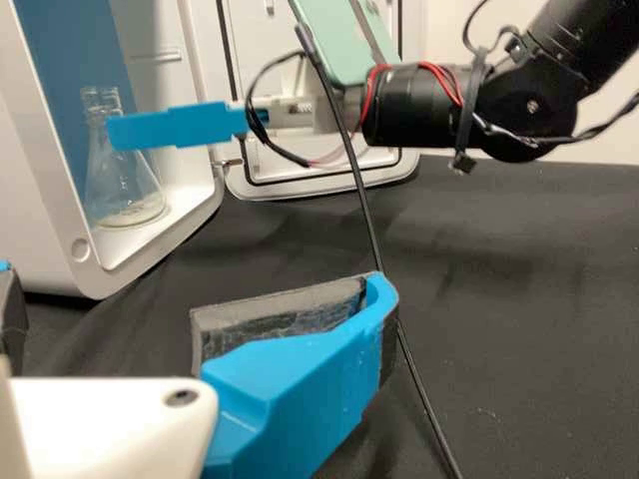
Could you estimate how far the spot at pixel [510, 254] is from the camera?
39.7 cm

When you look at this photo, can you tell me which of the two, the spot at pixel [411, 197] or the spot at pixel [412, 265], is positioned farther away from the camera that took it?
the spot at pixel [411, 197]

Estimate depth: the spot at pixel [407, 26].
51.3 cm

From the camera's point of view, which is nearer: the spot at pixel [450, 428] or the spot at pixel [218, 225]?
the spot at pixel [450, 428]

What's the depth to the spot at pixel [250, 233]?
48.2 cm

How far apart are the spot at pixel [412, 265] and the spot at pixel [407, 26] in real space, point to point?
29.2 cm

